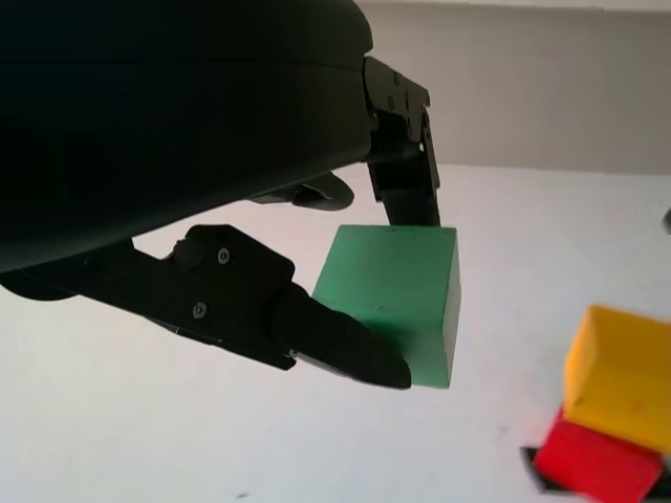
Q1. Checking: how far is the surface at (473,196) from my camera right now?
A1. That's 52.5cm.

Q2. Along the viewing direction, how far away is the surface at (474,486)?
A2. It's about 23.0cm away.

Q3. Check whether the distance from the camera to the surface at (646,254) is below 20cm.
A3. no

